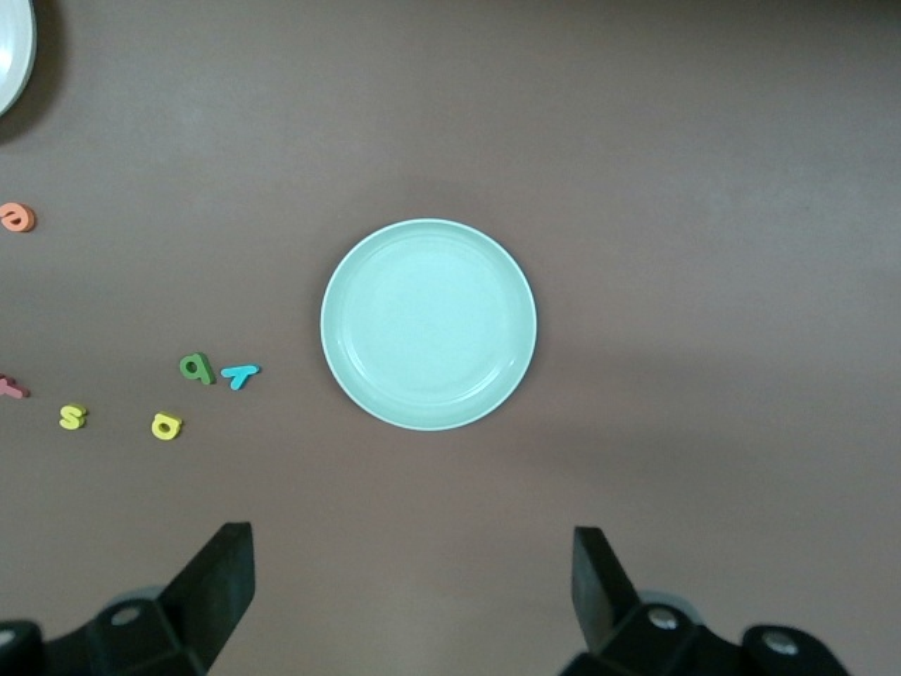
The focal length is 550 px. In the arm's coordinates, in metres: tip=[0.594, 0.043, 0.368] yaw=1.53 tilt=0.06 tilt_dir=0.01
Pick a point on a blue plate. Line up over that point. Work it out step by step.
Blue plate: pixel (430, 324)
Going straight down, the gripper lands at: (437, 335)
Gap right in the image ≈ -0.006 m
Gap up in the image ≈ 0.011 m
Image right, in the arm's axes = (cos(yaw), sin(yaw)) = (cos(1.53), sin(1.53)) = (0.041, 0.999)
Image up, in the arm's axes = (-sin(yaw), cos(yaw)) = (-0.999, 0.041)
Move = gap right * image right + gap up * image up = -0.006 * (0.041, 0.999) + 0.011 * (-0.999, 0.041) = (-0.011, -0.006) m
Target = tip + move = (0.594, 0.043) + (-0.011, -0.006) = (0.583, 0.037) m
Distance to move = sqrt((-0.011)^2 + (-0.006)^2) = 0.013 m
Already lined up (within 0.02 m)? 0.013 < 0.02, so yes
